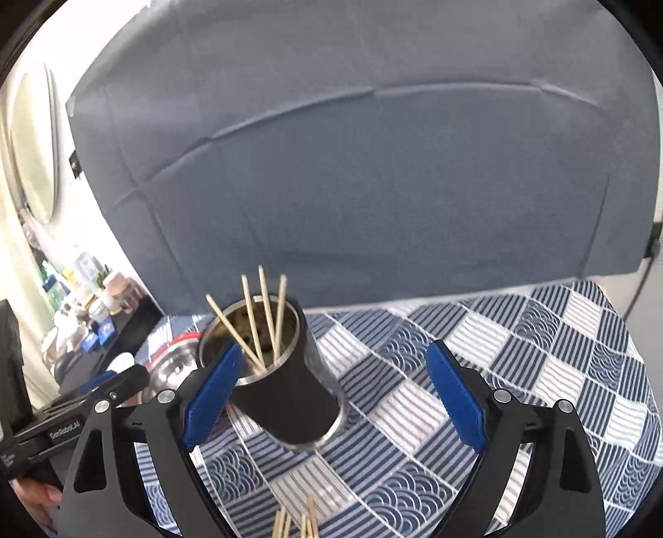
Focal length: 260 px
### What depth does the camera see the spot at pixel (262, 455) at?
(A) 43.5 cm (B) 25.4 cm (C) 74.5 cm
B

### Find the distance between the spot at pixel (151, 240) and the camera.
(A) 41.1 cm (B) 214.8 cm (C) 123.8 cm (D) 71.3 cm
A

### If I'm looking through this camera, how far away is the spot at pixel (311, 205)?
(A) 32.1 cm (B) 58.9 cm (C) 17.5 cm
A

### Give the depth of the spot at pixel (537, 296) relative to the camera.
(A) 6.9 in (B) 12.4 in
B

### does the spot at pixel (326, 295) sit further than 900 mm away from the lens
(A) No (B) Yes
A

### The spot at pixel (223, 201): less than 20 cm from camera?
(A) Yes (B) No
B

